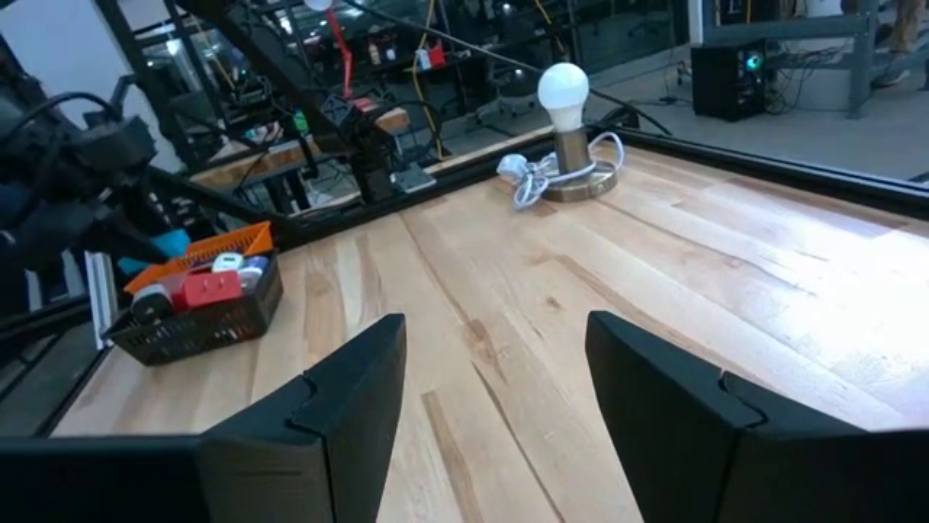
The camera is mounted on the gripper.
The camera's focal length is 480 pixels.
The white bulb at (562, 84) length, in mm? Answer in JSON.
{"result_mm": 82}
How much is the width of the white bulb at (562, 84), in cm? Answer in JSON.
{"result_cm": 5.8}
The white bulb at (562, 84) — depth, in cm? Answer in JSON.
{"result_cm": 57.3}
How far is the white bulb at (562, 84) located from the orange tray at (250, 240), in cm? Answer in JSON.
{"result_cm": 44.2}
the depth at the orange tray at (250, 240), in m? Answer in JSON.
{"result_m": 0.619}
